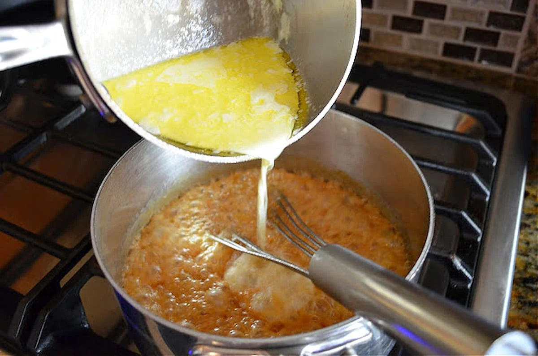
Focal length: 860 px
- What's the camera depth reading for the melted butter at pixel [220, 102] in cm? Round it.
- around 48cm
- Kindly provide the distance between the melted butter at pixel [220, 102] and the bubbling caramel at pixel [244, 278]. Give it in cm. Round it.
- around 11cm
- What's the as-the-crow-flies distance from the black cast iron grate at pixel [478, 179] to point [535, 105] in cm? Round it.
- around 11cm
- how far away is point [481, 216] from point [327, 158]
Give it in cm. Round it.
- around 12cm
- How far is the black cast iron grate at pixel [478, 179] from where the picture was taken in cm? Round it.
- around 53cm
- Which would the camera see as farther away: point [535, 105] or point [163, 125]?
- point [535, 105]
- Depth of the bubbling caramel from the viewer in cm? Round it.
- around 52cm
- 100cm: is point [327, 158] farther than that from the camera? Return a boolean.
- false
